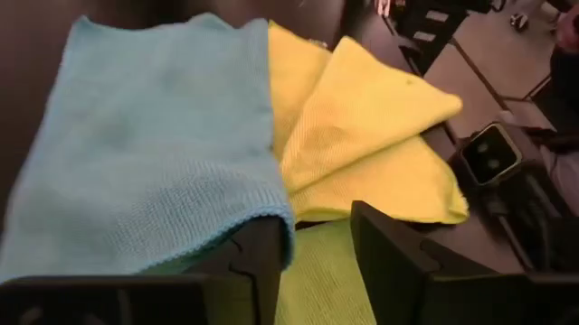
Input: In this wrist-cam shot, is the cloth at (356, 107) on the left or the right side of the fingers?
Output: Easy: right.
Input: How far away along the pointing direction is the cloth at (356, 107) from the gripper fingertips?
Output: 173 millimetres or so.
